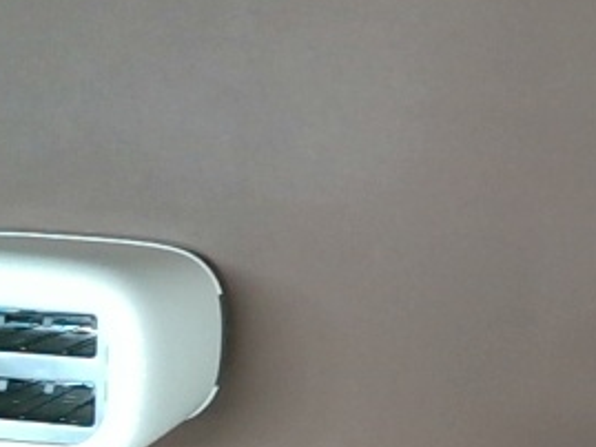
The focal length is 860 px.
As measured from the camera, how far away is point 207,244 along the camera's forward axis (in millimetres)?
675

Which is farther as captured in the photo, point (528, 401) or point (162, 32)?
point (162, 32)

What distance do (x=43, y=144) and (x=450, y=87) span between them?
12.32 inches

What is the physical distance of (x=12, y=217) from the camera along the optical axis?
0.704m

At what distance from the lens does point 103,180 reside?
69.0 centimetres

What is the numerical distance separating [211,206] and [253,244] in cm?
4.3

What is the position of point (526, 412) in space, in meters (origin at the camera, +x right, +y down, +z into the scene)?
(0.173, 0.144, 0.629)

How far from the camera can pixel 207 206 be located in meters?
0.674

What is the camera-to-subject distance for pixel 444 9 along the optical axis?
0.639 m

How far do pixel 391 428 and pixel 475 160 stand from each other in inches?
8.43

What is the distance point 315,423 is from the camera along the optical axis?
2.166 feet

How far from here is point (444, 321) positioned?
2.101 feet

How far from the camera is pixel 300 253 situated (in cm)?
66.1

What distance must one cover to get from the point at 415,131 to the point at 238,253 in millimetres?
163

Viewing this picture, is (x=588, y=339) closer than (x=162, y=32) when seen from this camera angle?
Yes

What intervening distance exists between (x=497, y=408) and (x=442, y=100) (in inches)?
9.29

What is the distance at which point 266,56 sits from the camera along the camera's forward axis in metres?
0.664

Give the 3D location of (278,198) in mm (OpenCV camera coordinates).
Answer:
(-13, -18, 664)

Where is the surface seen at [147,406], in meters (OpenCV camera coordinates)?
(-0.089, 0.111, 0.530)

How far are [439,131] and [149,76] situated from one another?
0.729ft

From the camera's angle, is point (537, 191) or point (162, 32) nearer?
point (537, 191)
